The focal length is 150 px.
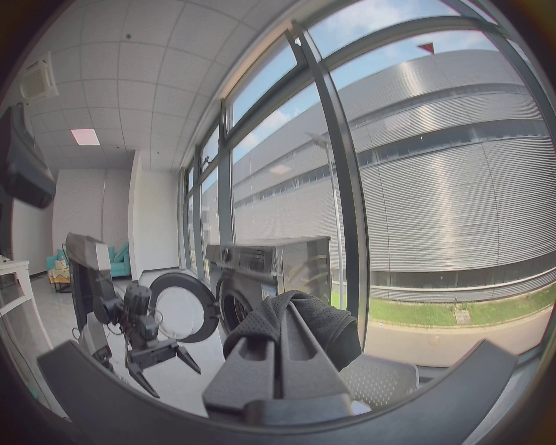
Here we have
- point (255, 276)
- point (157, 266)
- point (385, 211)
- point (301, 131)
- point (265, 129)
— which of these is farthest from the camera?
point (157, 266)

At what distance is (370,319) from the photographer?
69.5 centimetres

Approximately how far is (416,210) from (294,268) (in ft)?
2.06

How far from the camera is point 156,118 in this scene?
1961 millimetres

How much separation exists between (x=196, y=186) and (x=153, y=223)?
209.1cm

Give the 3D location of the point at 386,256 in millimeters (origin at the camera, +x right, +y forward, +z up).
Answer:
(552, 658, -171)

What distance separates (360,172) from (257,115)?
4.104ft

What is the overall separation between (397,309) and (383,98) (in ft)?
3.80

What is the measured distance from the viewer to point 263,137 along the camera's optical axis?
1.44 metres

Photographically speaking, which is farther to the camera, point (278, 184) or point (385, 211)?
point (278, 184)

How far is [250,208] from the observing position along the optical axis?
1.59m

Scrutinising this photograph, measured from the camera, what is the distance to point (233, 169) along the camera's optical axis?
1.91 m

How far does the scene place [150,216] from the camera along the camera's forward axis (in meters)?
3.55

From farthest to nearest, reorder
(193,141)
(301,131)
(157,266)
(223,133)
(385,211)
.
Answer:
(157,266)
(193,141)
(223,133)
(301,131)
(385,211)

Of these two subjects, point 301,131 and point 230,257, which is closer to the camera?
point 230,257

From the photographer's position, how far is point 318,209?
3.251 feet

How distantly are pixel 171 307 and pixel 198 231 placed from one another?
96.24 inches

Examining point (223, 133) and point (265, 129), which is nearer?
point (265, 129)

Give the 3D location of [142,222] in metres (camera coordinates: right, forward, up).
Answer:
(-3.813, 3.392, -0.003)

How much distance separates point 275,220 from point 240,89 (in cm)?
196.8

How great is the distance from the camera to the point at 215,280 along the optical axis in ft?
2.65

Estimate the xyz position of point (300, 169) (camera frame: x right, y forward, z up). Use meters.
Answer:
(0.172, 1.100, 0.400)

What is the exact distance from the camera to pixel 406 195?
0.58m
